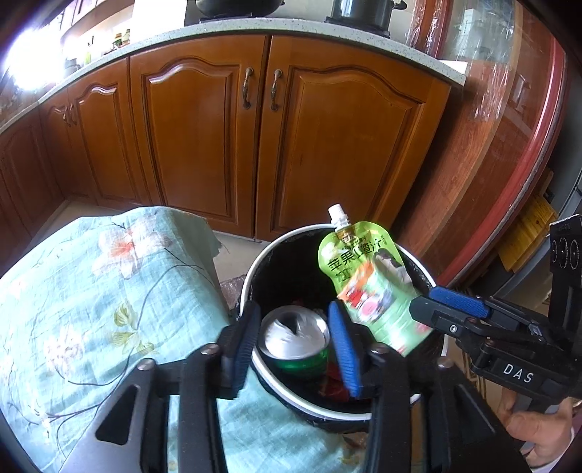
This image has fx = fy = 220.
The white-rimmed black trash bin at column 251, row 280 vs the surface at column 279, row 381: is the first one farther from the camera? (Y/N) Y.
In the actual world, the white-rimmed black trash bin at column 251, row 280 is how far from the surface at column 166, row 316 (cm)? Best guess: 8.6 centimeters.
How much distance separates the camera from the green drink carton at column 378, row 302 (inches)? Somewhere near 7.9 inches.
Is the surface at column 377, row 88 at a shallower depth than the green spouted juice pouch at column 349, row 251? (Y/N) N.
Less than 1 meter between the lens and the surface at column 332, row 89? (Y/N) Y.
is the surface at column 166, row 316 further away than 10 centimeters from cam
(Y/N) Y.
